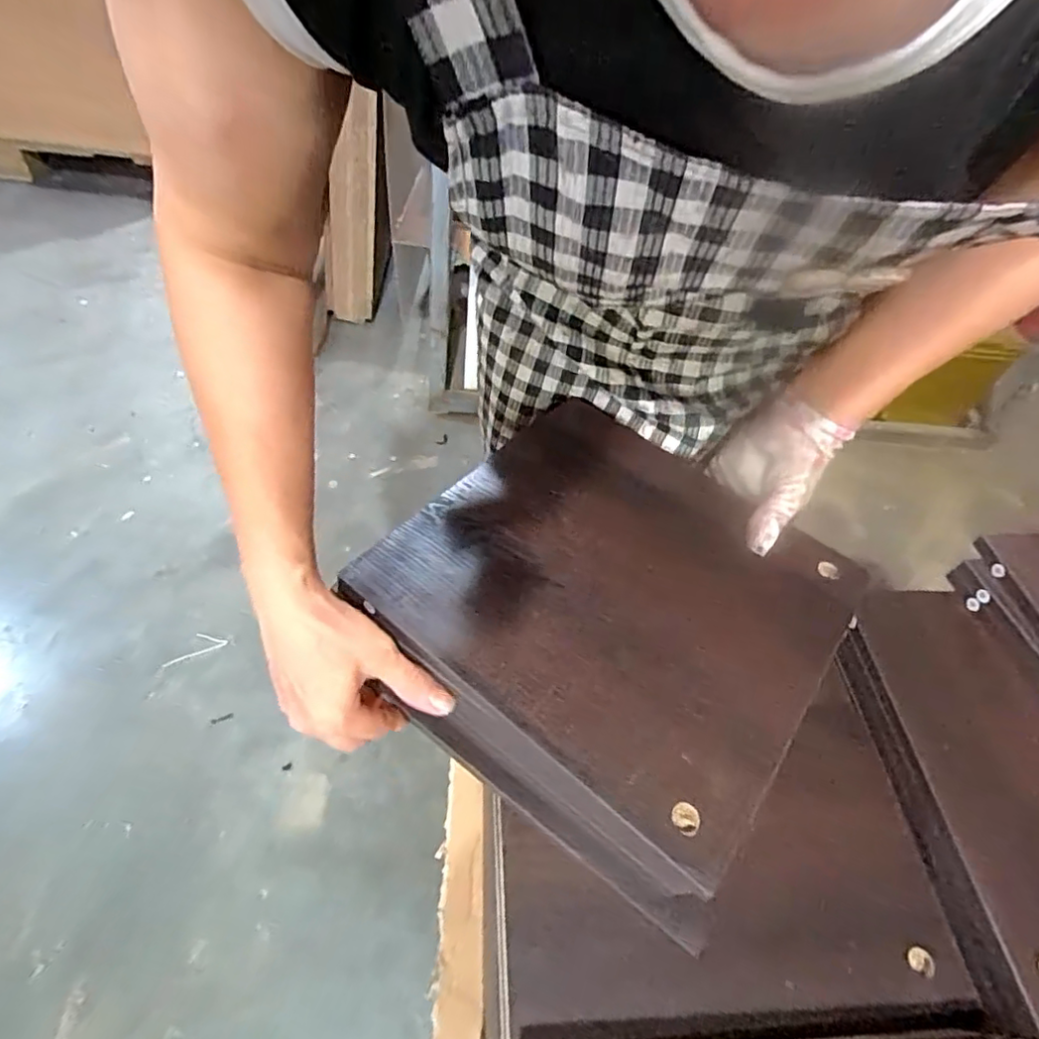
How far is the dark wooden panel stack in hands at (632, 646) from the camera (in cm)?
43.5
